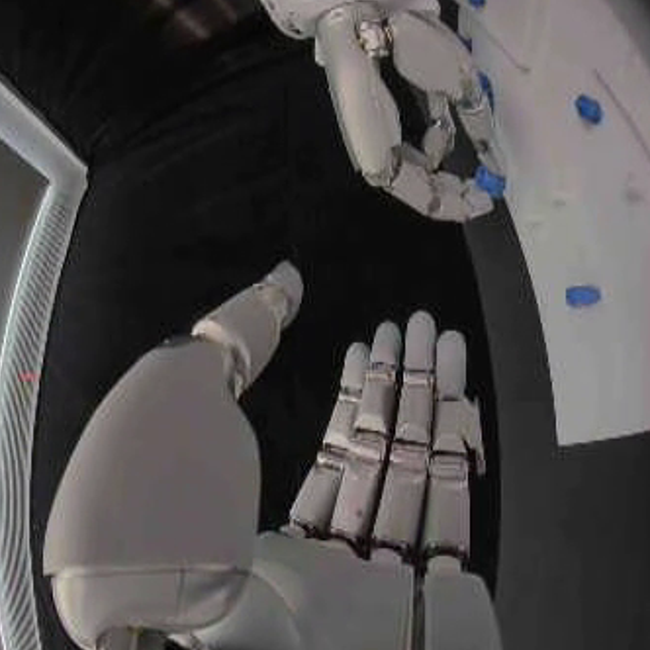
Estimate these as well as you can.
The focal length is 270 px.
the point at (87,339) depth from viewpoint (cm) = 85
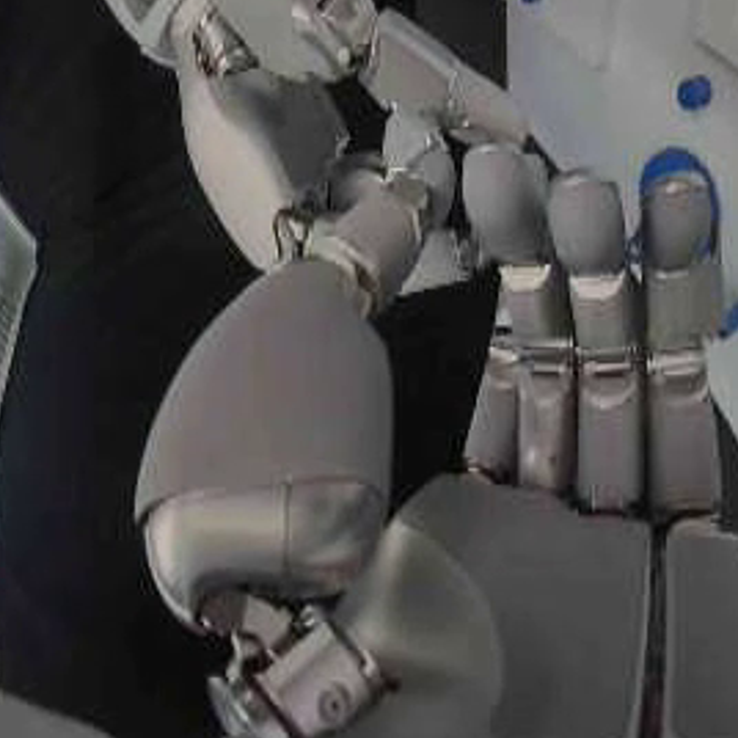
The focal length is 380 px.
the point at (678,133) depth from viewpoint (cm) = 15
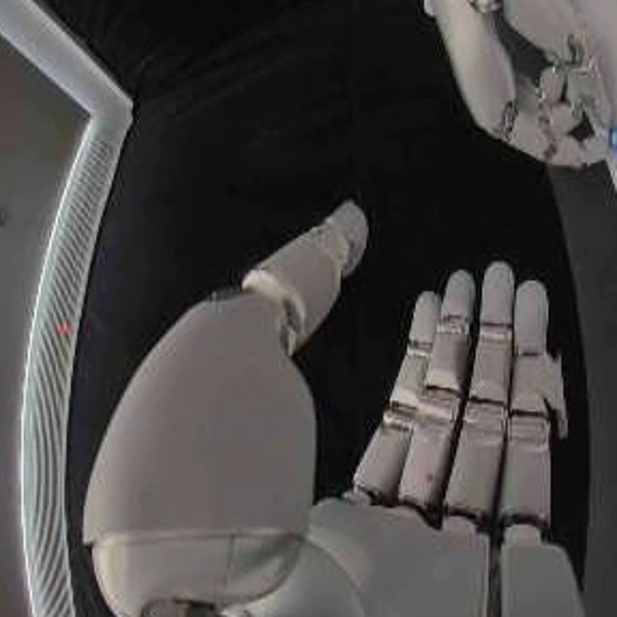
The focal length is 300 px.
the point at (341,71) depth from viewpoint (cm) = 89
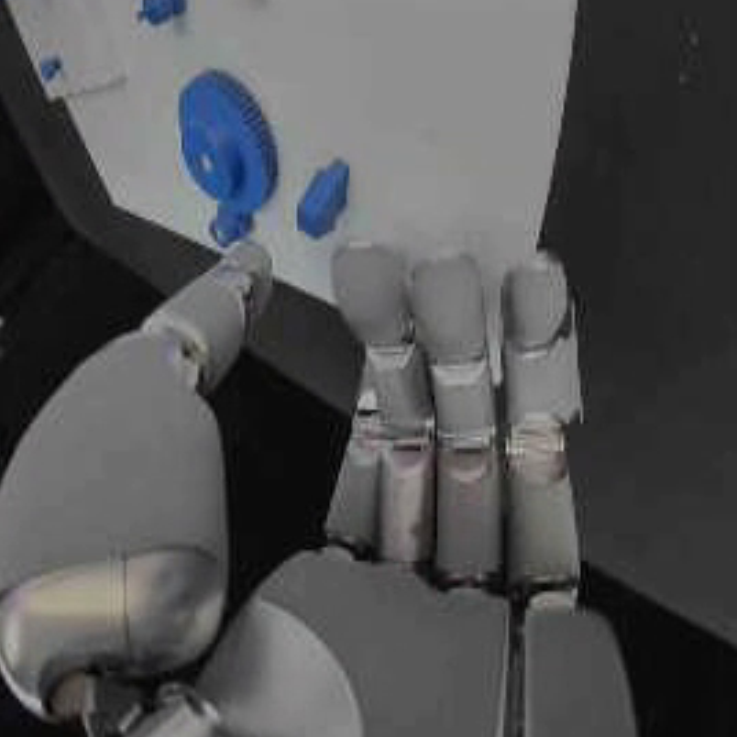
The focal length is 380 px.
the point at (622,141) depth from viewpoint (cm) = 10
